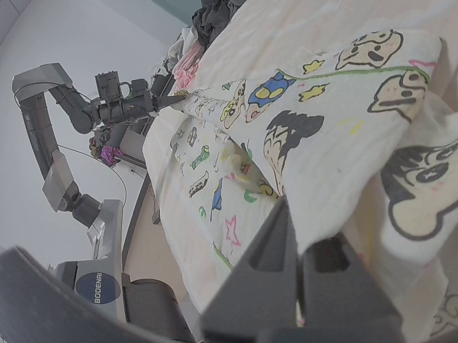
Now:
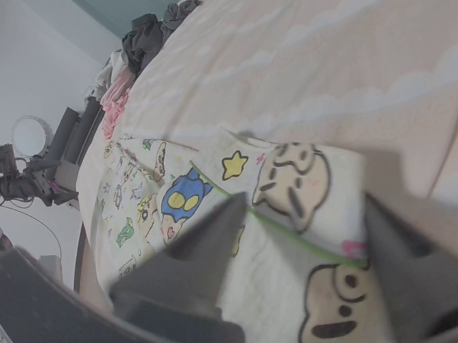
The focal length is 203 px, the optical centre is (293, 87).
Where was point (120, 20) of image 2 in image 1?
[182, 6]
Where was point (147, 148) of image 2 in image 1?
[227, 88]
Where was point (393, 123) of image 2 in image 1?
[430, 25]
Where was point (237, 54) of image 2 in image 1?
[307, 8]
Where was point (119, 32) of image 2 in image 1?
[183, 16]
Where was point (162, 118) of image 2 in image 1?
[238, 70]
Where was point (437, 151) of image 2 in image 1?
out of view
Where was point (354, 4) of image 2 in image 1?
out of view
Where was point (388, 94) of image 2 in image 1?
[426, 8]
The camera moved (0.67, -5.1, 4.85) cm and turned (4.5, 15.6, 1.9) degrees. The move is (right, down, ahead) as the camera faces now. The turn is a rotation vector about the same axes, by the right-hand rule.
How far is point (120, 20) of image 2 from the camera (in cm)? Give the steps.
Match in image 1: (182, 6)
Lens distortion: too large to triangulate
Estimated depth ≈ 193.3 cm
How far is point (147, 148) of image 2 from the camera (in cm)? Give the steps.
Match in image 1: (227, 88)
Lens distortion: too large to triangulate
Estimated depth ≈ 24.5 cm
